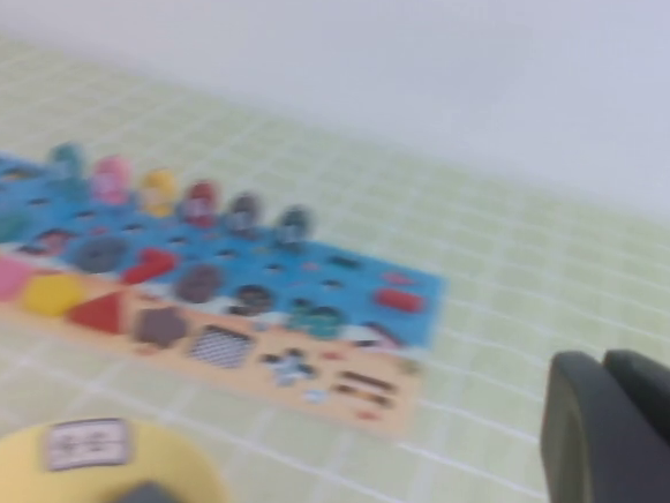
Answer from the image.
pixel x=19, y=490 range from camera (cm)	29.4
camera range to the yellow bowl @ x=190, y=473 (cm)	30.0
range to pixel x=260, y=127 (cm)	72.0
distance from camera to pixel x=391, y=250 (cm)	55.4
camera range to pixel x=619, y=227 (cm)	65.3
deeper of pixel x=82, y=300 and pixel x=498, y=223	pixel x=498, y=223
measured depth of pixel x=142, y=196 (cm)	53.6
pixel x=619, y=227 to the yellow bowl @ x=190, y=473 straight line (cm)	49.5
